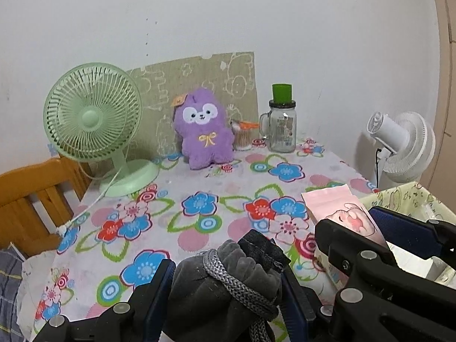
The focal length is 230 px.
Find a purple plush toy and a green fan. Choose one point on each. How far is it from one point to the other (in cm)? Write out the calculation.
Purple plush toy: at (201, 119), depth ≈ 55.0 cm
Green fan: at (93, 107), depth ≈ 35.9 cm
Gap across the image ≈ 19.5 cm
Depth gap = 55.0 - 35.9 = 19.1 cm
Total distance = sqrt(gap across the image^2 + depth gap^2) = sqrt(19.5^2 + 19.1^2) = 27.3 cm
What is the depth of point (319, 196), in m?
0.138
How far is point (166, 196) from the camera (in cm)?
49.7
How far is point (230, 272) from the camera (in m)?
0.091
